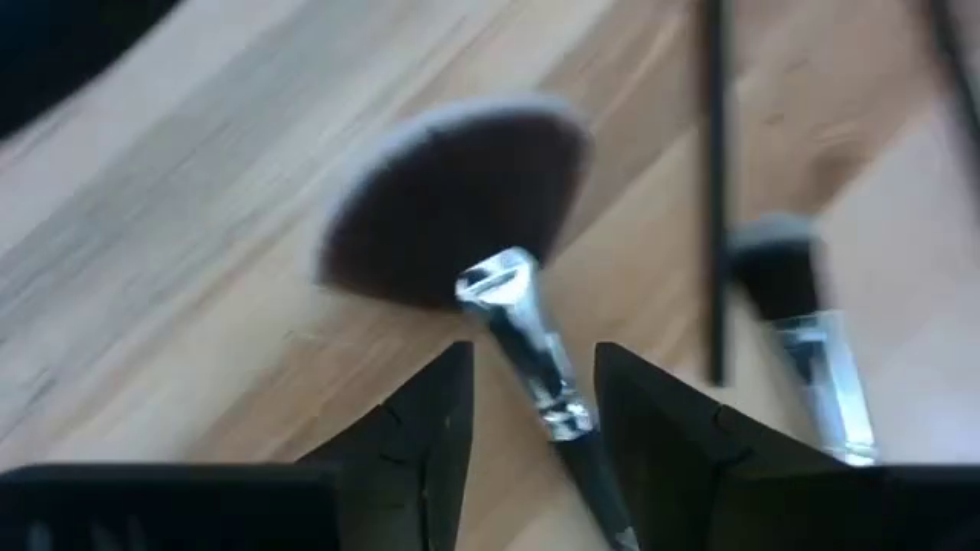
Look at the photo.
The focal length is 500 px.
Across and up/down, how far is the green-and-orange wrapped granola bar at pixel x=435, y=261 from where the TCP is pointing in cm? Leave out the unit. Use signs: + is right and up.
Not in frame.

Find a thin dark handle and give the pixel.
x=714, y=182

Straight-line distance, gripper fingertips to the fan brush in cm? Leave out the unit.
1.8

